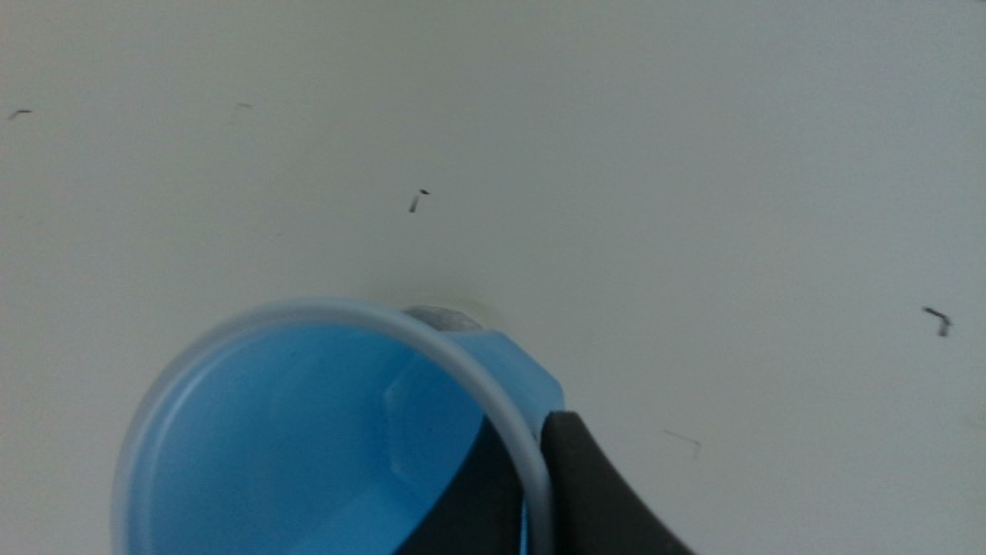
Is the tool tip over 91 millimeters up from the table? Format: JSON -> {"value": true}
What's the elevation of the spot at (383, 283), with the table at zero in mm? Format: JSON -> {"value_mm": 0}
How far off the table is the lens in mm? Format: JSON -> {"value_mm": 276}
